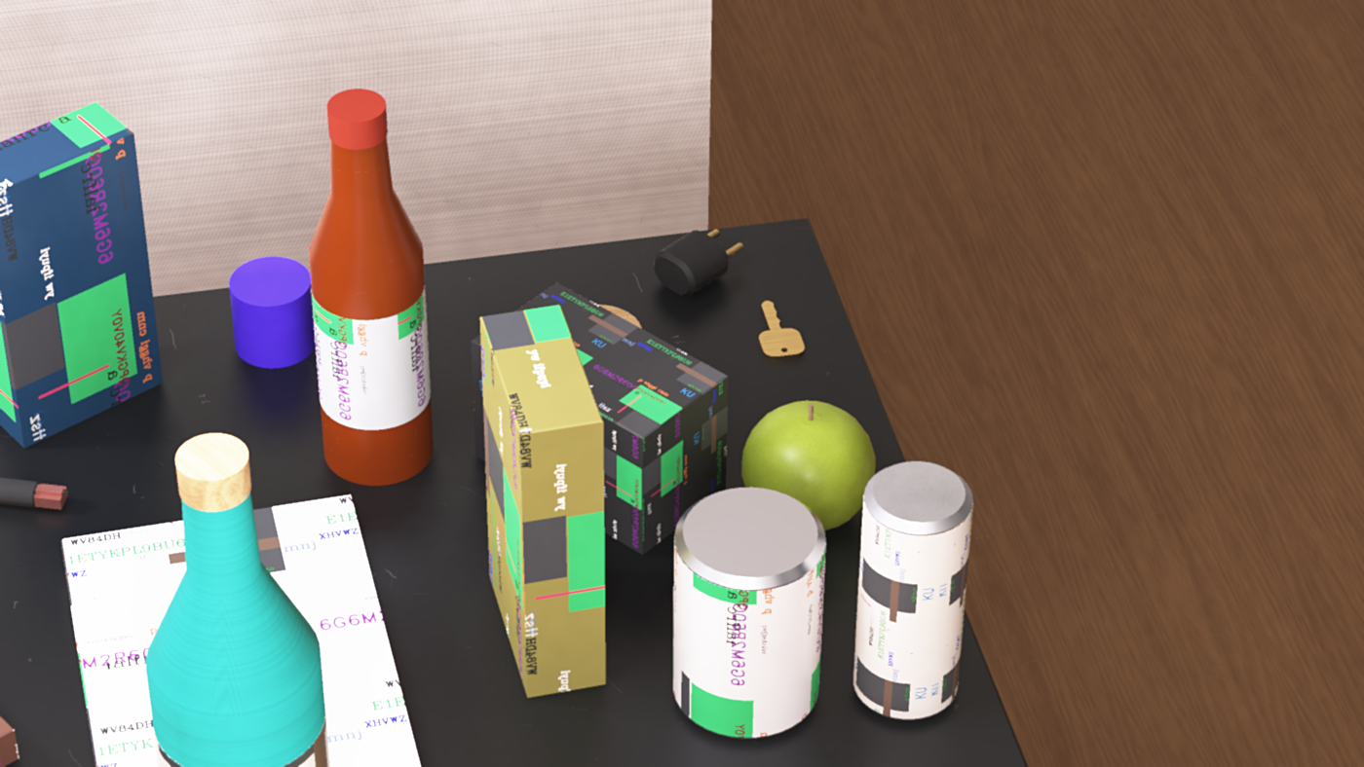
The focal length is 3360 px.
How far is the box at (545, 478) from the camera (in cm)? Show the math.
Actual span: about 19.9 cm
Opposite edges: (539, 308), (553, 693)
Span in pixels = sqrt((553 - 539)^2 + (693 - 308)^2) = 385 px
Distance from the camera = focal length * actual span / span in pixels = 3360 * 19.9 / 385 = 173.7 cm
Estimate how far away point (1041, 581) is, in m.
2.994
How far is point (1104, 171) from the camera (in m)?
3.476
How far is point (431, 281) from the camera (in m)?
1.971
